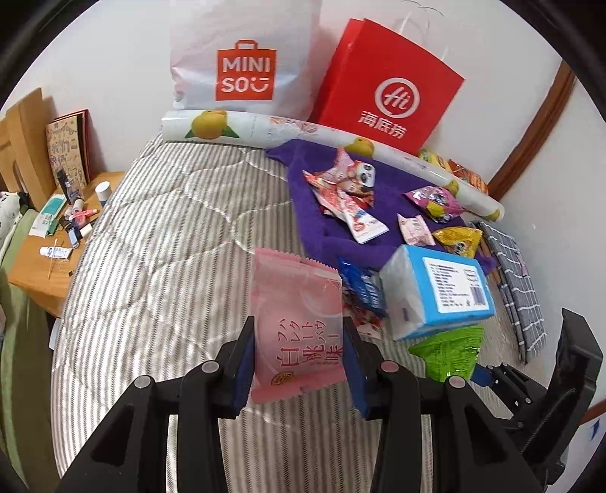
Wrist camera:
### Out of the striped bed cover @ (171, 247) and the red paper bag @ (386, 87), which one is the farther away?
The red paper bag

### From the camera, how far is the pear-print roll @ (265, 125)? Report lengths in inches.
Roughly 12.0 inches

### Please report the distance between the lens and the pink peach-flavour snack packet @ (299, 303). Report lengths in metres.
Roughly 0.111 metres

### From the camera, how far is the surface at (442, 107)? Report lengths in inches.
Roughly 12.2 inches

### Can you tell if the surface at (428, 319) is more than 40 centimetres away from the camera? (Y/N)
N

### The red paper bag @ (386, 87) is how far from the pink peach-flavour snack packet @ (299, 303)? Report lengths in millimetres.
Roughly 398 millimetres

